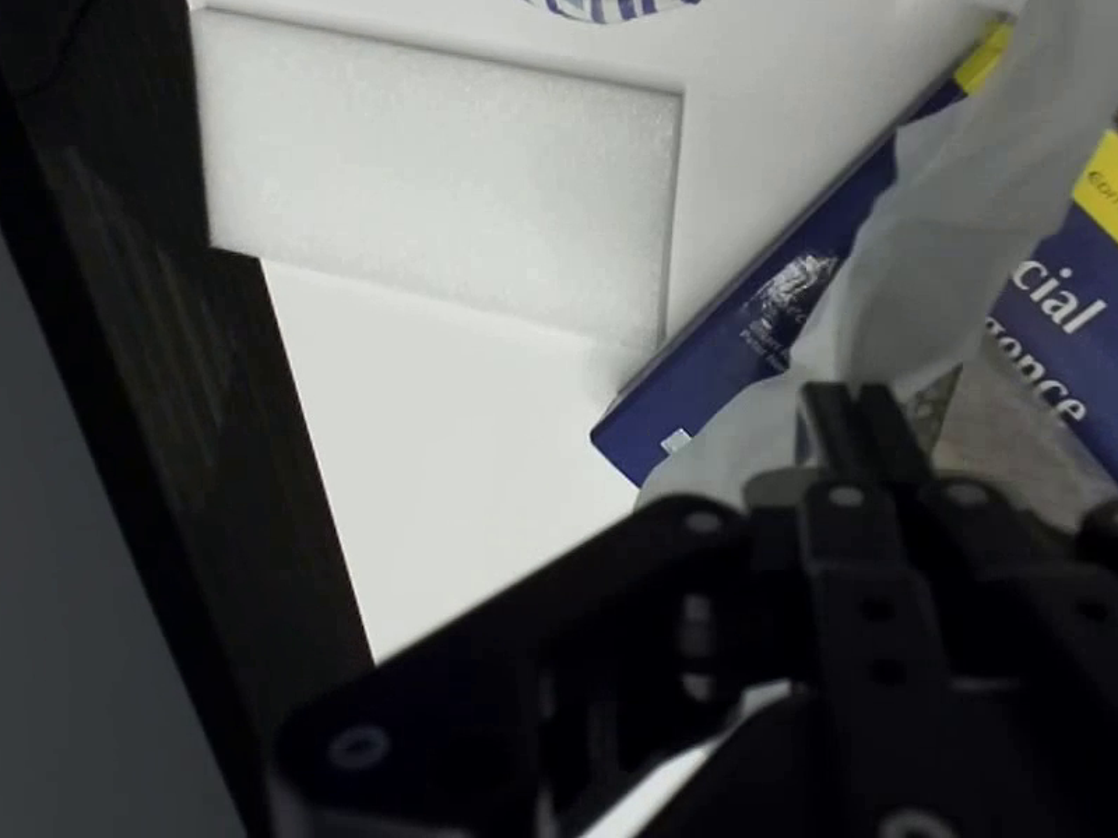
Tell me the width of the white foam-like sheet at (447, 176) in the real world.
Probably around 11.5 cm.
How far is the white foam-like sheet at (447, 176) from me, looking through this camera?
It's 46.2 cm away.
